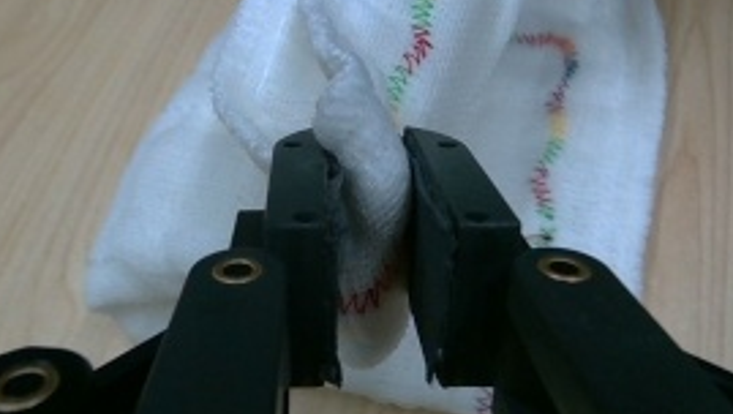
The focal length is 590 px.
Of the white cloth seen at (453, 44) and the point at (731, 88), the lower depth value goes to the white cloth seen at (453, 44).
